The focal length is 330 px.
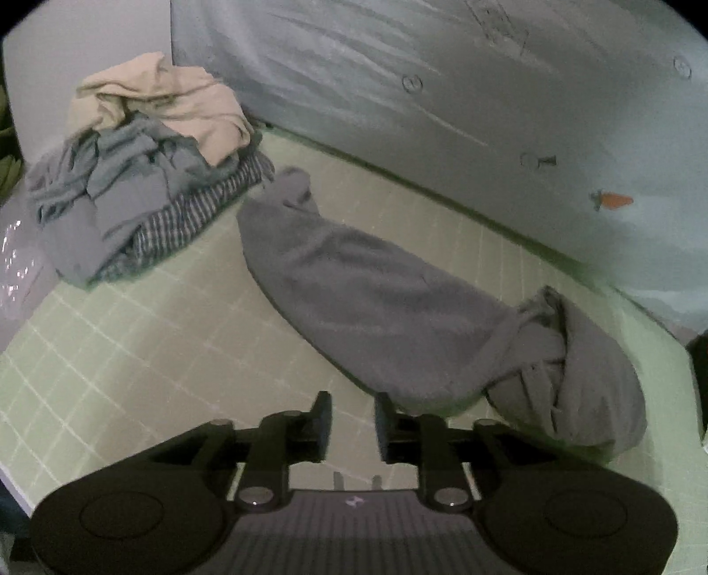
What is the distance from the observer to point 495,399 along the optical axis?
0.31 meters

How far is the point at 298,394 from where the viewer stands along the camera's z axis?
0.27 m

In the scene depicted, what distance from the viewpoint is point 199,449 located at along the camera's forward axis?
0.244 ft

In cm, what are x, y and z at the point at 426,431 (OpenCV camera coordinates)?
(2.2, 3.3, 9.0)

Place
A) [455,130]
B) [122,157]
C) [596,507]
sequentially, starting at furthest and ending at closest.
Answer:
[455,130] → [122,157] → [596,507]

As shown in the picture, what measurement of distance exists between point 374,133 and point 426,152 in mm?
87

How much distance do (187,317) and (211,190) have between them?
7.07 inches

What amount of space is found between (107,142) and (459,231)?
0.52 m

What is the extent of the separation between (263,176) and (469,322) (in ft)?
1.15

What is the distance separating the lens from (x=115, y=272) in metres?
0.28

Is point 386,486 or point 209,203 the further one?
point 209,203

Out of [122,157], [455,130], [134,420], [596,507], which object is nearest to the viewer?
[596,507]

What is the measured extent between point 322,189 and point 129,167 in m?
0.28

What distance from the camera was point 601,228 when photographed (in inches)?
15.83

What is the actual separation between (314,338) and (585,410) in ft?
1.12

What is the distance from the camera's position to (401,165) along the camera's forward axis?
0.49m

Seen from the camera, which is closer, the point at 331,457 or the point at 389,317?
the point at 331,457

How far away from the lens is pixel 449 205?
20.45 inches

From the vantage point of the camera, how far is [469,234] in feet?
1.58

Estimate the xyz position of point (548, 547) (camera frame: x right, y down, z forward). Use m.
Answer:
(0.034, 0.039, 0.038)

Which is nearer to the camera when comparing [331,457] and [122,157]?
[331,457]

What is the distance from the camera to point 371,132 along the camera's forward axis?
457 mm

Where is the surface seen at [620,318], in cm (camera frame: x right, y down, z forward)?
(52.7, 0.2, 48.5)
